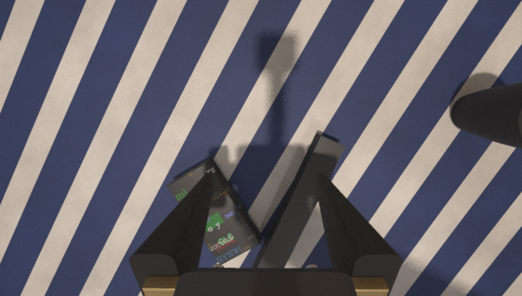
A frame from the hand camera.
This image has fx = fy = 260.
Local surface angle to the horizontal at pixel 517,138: 89°
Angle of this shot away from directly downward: 10°
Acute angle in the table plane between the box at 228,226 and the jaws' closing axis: 60°
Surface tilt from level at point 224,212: 0°
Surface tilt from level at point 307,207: 0°
